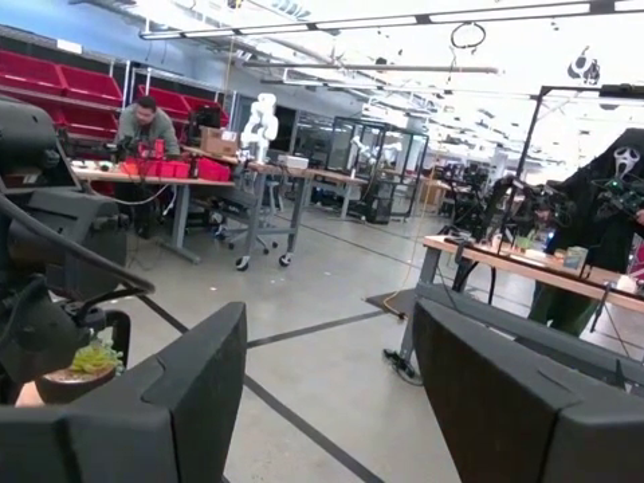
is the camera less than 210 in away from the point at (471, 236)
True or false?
true
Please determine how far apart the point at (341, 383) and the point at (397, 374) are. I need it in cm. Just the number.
38.8
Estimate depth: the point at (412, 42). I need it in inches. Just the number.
198.6
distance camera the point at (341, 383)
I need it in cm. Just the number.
230.2
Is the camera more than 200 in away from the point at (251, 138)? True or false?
false
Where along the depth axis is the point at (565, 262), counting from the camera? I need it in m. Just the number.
2.143
